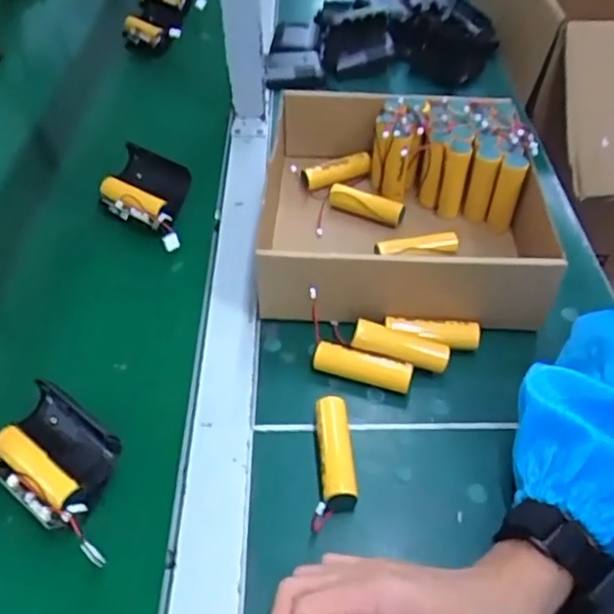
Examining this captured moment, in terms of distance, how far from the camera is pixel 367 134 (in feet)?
2.079

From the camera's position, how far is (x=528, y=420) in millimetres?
368

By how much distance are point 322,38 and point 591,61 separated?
0.372m

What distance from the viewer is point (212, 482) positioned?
1.313ft

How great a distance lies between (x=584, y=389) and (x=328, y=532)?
0.178m

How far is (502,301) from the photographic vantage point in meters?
0.460

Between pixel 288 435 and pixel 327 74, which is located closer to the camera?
pixel 288 435

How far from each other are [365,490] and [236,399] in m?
0.114

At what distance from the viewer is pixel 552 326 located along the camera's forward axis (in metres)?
0.488

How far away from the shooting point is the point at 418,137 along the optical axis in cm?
55.5

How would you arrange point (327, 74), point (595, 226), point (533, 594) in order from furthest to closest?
point (595, 226) → point (327, 74) → point (533, 594)

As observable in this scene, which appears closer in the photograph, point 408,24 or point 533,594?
point 533,594

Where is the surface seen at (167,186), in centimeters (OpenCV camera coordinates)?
(-13.3, -11.5, 58.4)

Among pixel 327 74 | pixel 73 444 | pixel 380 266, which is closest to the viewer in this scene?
pixel 73 444

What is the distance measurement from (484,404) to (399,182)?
242 millimetres

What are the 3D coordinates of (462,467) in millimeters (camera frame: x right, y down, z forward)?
(104, 108, 409)

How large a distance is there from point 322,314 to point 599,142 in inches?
14.61

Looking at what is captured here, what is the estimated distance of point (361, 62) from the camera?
2.519 ft

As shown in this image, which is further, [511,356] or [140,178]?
[140,178]

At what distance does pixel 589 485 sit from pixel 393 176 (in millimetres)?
339

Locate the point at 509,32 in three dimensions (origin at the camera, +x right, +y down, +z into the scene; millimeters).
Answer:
(264, -358, 800)

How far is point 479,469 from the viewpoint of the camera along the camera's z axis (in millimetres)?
409

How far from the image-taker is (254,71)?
0.682 meters
